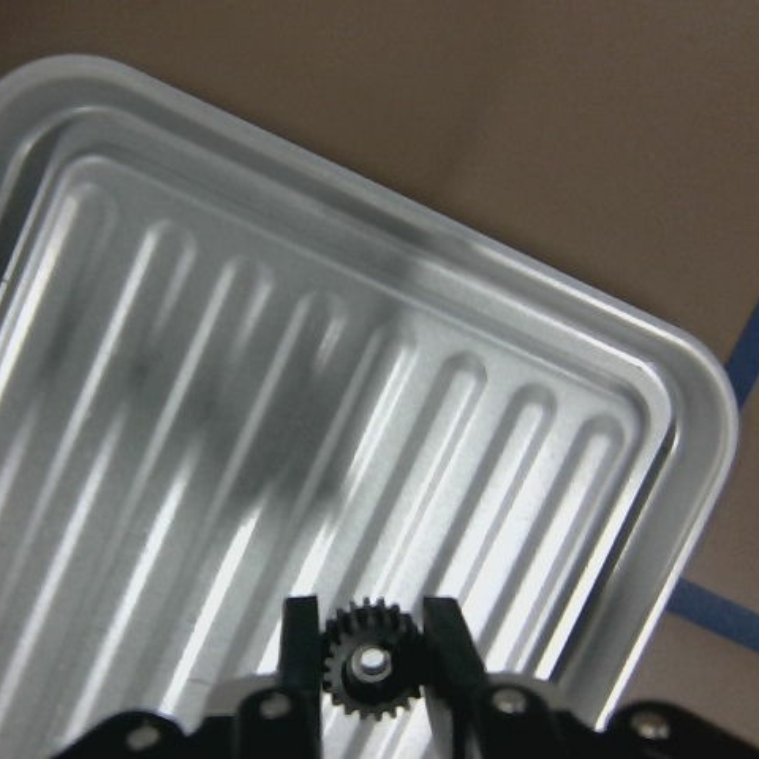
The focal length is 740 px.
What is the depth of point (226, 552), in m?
0.192
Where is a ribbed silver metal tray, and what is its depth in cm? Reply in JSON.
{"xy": [195, 378], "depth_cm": 18.6}
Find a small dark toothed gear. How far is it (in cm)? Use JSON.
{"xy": [370, 639], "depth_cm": 14.1}
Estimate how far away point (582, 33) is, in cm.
18.4
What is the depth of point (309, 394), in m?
0.189
